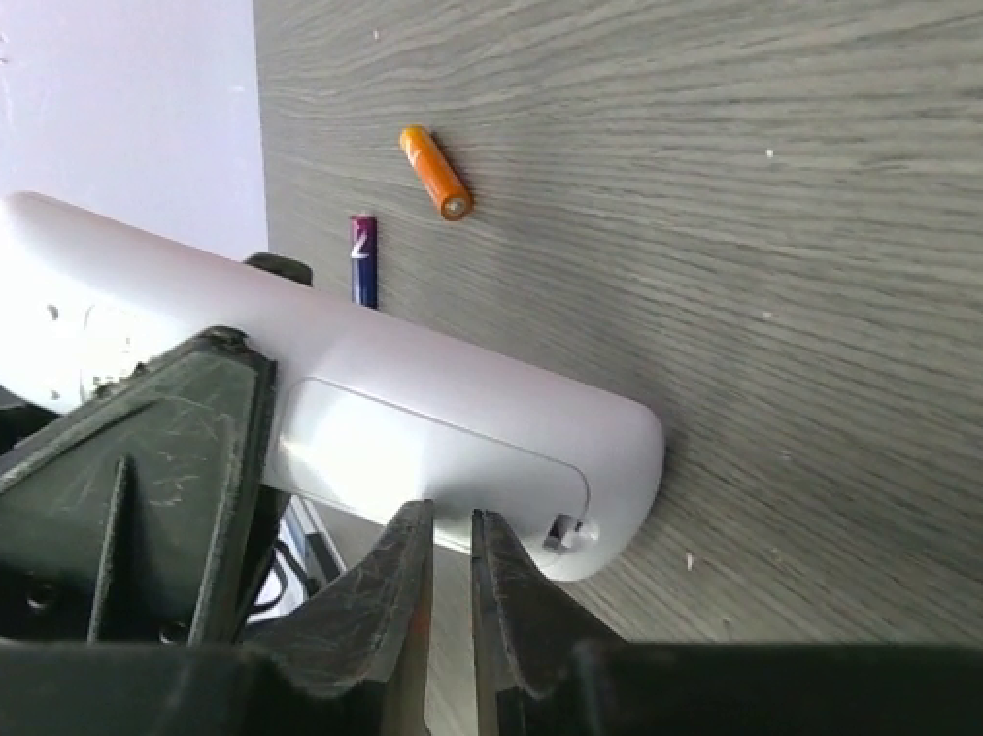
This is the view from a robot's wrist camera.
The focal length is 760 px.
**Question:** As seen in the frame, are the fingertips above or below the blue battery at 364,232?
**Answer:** below

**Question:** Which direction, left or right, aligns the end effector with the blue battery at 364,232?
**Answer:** left

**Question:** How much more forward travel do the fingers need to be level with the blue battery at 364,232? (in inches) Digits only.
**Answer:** 7.2

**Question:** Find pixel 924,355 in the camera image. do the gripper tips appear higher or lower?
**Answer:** lower

